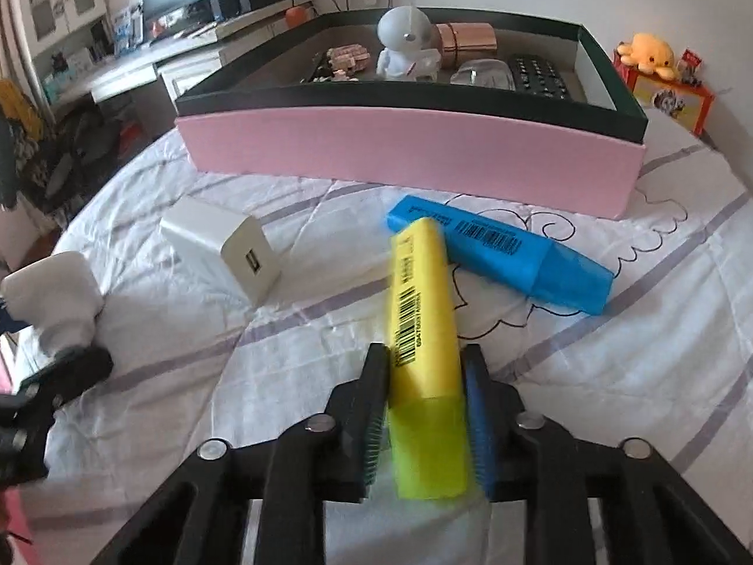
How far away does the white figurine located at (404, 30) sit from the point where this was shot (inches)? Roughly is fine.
Close to 9 inches.
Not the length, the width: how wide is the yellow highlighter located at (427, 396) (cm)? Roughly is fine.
Around 2 centimeters, I'd say.
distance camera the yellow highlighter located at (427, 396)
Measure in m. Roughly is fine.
The yellow highlighter located at (427, 396) sits about 0.10 meters away.
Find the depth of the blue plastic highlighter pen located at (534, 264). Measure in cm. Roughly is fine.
Estimated at 13 centimeters.
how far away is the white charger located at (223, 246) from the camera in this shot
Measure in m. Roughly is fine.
0.12 meters, roughly.
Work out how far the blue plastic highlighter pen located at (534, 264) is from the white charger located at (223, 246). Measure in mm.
Roughly 115 millimeters in a straight line.
